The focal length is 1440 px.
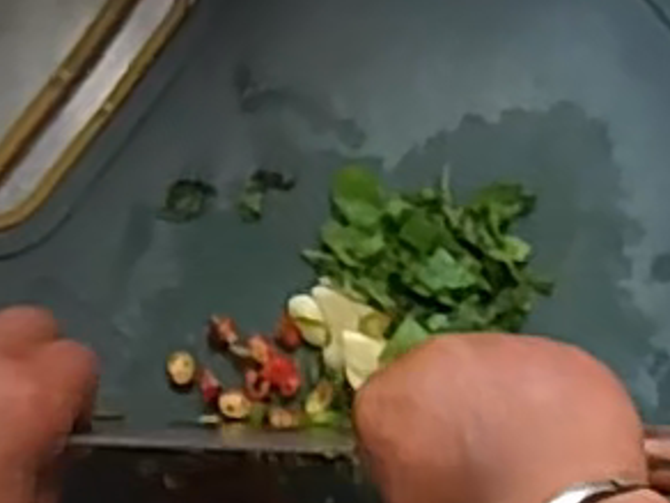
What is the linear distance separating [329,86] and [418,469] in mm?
214

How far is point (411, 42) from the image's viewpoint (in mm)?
604

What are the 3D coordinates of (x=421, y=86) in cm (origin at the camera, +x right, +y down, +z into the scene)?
(3.6, -6.9, 60.4)

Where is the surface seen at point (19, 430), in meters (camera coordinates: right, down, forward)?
(-0.103, 0.058, 0.462)

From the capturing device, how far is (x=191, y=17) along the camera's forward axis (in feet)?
1.961

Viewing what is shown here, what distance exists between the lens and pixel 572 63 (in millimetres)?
608

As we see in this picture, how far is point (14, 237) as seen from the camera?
0.586 meters

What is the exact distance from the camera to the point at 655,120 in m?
0.613

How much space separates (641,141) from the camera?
61.2 centimetres

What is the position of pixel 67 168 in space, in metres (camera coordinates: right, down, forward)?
(-0.110, -0.034, 0.591)

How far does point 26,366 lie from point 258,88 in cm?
17.9

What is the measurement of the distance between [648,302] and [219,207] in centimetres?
18.3

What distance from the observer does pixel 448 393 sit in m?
0.445

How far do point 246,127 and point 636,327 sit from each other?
0.598 feet

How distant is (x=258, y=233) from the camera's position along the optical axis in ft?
1.946

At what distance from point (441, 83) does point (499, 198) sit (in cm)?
5.5

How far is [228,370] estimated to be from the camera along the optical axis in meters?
0.583

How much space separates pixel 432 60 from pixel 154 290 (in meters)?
0.150
